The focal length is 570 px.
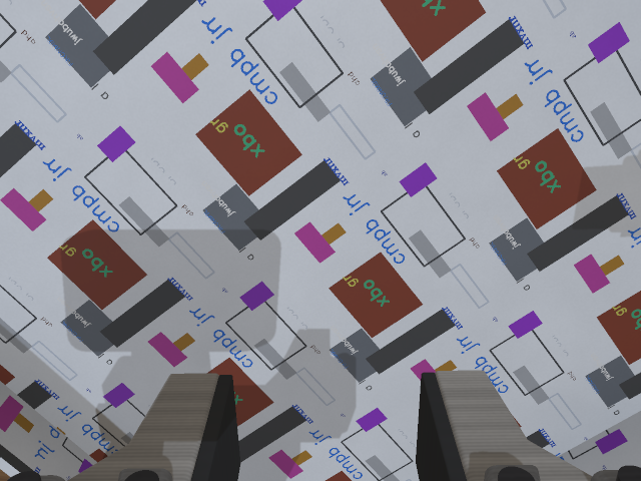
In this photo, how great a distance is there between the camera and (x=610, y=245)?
0.201 metres

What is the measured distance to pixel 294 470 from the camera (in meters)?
0.238

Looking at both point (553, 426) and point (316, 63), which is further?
point (553, 426)

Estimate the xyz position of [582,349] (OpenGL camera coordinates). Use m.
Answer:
(0.099, -0.041, -0.217)

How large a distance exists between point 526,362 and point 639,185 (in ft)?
0.248

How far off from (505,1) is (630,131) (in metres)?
0.060

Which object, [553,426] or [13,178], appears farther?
[553,426]

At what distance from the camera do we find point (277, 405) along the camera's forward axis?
22.6cm

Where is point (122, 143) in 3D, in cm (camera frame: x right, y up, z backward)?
(-6.4, 3.1, -18.6)

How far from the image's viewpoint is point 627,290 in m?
0.208

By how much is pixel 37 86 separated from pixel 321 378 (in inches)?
5.54

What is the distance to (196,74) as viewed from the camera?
17.8cm

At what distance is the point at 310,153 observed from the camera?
0.617 feet

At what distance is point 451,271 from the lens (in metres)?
0.204

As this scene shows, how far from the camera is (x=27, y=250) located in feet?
0.657

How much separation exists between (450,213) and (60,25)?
0.448 feet
